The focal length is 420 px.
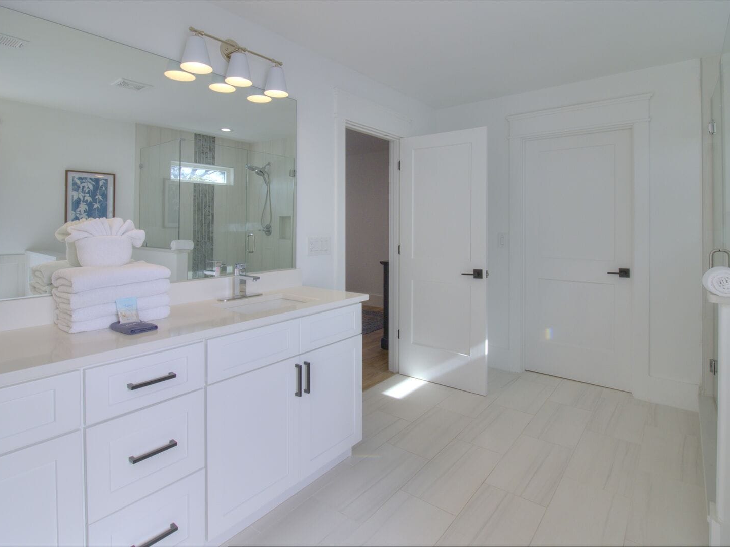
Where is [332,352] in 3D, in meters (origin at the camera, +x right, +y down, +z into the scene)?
(-0.16, 0.38, 2.02)

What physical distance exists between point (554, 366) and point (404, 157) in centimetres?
215

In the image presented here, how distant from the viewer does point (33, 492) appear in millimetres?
1069

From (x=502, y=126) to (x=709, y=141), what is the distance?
4.66 ft

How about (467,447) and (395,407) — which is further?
(395,407)

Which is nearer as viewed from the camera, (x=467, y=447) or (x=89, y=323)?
(x=89, y=323)

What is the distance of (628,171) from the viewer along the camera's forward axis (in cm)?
311

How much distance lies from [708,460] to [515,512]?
1012 millimetres

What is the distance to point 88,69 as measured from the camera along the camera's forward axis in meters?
1.66

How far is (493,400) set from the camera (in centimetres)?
303

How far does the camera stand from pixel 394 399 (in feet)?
10.0

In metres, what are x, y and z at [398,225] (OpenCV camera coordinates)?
(0.29, -0.41, 3.57)

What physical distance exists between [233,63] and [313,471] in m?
1.99

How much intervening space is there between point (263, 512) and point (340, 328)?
85cm

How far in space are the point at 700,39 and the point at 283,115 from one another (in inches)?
98.8

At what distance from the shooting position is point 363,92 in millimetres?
3062

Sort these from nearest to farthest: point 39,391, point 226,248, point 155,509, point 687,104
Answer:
1. point 39,391
2. point 155,509
3. point 226,248
4. point 687,104

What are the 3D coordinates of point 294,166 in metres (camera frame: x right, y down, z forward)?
(-0.42, -0.64, 2.53)

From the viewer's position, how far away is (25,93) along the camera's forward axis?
4.90ft

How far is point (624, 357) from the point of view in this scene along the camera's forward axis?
3.18 metres

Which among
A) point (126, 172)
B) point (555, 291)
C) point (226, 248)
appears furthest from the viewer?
point (555, 291)

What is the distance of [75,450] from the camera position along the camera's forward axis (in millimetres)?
1137

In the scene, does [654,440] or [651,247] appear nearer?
[654,440]
